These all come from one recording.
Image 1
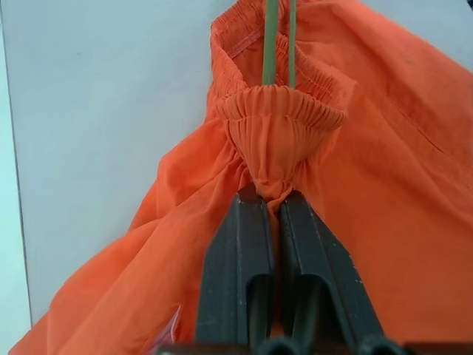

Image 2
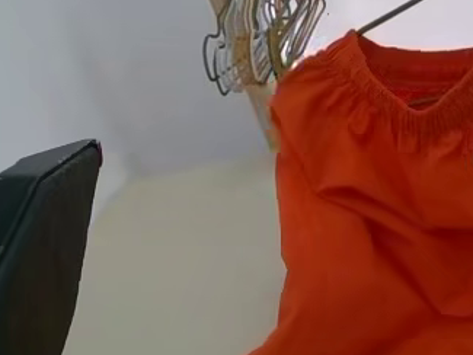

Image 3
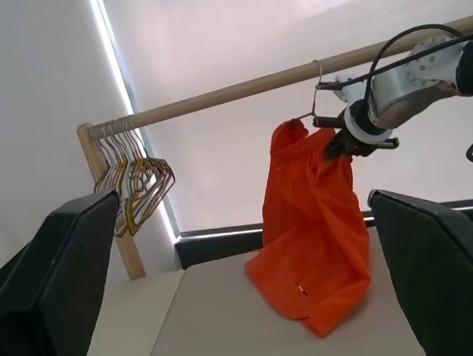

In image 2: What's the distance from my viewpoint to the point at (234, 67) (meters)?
0.704

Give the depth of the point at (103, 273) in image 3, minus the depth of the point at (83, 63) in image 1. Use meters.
-0.166

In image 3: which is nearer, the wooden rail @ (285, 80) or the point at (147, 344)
point at (147, 344)

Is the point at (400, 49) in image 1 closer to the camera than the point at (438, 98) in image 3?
yep

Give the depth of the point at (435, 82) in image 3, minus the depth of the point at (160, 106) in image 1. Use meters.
0.187

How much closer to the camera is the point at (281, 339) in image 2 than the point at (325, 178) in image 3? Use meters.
0.251

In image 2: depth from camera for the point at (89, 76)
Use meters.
0.911

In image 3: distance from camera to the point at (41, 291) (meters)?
0.060

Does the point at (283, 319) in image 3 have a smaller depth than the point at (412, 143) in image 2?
nope

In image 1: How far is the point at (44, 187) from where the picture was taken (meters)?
0.234

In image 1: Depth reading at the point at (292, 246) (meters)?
0.066

